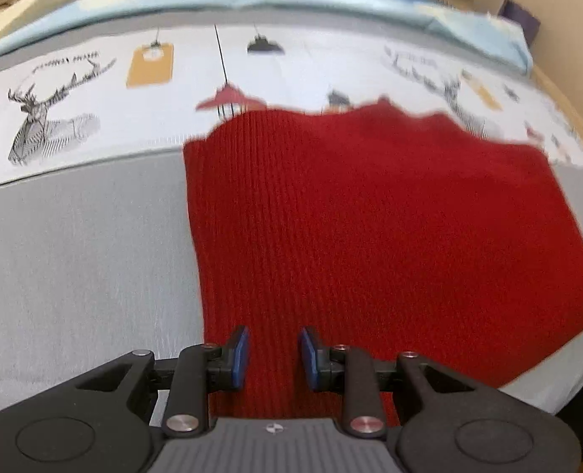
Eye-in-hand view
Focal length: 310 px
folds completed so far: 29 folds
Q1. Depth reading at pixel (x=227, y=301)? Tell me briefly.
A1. It's about 187mm away.

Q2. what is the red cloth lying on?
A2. it's lying on a grey and white patterned sheet.

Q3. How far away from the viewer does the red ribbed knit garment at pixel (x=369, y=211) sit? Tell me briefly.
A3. 234mm from the camera.

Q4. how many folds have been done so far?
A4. 29 folds have been done so far.

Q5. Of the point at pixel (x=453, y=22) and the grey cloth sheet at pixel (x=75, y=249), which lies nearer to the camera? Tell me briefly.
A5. The closer one is the grey cloth sheet.

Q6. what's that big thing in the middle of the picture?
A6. it's a piece of red fabric.

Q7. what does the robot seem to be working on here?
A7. handling or folding cloth

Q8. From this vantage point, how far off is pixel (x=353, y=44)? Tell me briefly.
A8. That's 479mm.

